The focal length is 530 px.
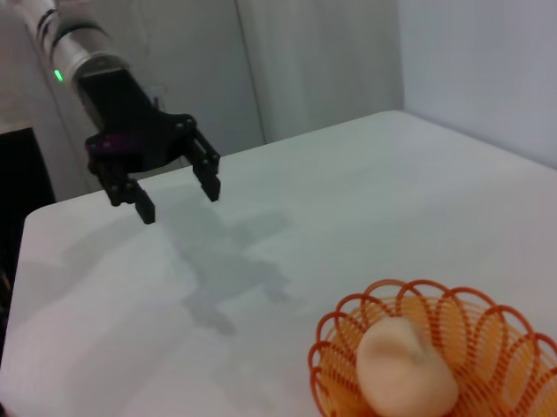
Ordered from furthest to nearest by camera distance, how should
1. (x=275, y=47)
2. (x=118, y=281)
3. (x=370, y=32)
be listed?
(x=275, y=47) → (x=370, y=32) → (x=118, y=281)

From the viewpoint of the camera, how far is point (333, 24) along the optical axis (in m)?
1.212

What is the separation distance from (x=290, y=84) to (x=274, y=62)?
0.352ft

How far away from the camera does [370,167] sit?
743 millimetres

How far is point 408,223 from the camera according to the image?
590 mm

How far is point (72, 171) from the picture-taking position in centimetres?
166.4

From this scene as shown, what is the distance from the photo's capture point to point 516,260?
0.504 m

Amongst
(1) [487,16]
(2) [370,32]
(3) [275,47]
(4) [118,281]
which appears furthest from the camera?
(3) [275,47]

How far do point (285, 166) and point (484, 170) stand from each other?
0.275 meters

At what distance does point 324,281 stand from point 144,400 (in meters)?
0.194

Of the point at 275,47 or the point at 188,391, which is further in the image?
the point at 275,47

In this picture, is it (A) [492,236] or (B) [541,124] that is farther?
(B) [541,124]

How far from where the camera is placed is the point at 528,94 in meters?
0.654

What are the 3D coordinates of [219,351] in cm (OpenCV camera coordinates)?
(-4.9, 11.9, 44.8)

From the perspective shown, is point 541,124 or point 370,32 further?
point 370,32

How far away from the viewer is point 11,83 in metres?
1.507

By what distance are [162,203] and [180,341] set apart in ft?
0.981

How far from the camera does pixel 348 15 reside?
1.145 meters

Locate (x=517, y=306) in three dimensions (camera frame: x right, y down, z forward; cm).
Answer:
(19.8, 8.1, 44.6)

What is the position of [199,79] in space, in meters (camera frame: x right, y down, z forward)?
(-0.248, -0.406, 1.686)

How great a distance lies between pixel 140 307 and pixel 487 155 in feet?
1.608

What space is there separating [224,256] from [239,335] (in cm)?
13.5

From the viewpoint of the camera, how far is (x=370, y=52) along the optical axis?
1115 millimetres
